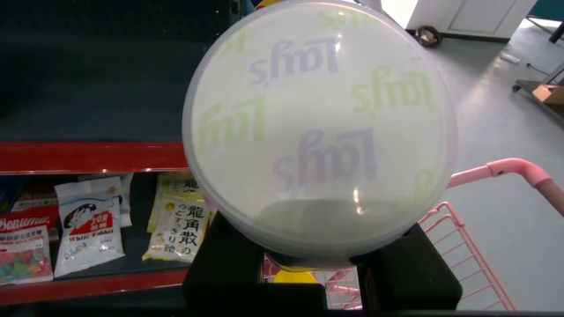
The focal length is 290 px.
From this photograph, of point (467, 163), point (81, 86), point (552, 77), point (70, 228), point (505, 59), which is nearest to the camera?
point (81, 86)

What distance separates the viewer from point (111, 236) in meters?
0.67

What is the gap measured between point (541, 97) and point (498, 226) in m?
1.60

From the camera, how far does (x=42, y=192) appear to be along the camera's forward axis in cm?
71.9

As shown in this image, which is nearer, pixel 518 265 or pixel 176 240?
pixel 176 240

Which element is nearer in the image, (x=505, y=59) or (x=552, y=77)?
(x=552, y=77)

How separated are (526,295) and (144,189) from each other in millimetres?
1670

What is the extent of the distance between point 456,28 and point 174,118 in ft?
13.72

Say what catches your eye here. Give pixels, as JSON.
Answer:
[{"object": "pink wire cart", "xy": [510, 165]}, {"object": "clear printed lid", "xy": [322, 123]}]

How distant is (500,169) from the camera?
0.48 meters

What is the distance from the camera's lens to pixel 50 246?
0.66 metres

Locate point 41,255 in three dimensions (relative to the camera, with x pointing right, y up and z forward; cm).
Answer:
(-50.8, -20.5, 63.9)

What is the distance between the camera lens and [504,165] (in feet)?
1.57

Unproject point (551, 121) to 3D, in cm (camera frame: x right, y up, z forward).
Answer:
(220.6, 31.7, 231.6)

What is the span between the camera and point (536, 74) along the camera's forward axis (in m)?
2.92

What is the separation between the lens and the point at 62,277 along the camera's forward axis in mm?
634

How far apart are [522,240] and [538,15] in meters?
4.54

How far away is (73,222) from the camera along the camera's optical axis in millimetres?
670
